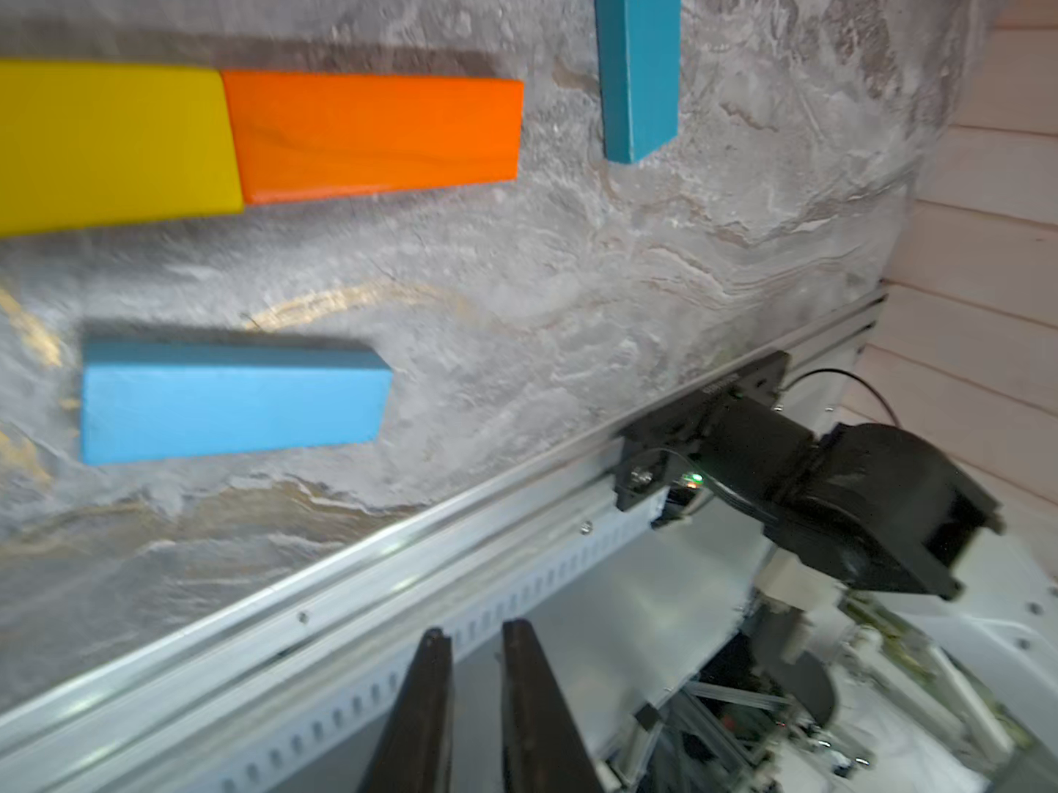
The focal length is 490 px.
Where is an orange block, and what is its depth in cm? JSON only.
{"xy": [331, 135], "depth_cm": 13.0}
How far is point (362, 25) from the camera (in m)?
0.14
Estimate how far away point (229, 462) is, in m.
0.17
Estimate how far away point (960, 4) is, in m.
0.34
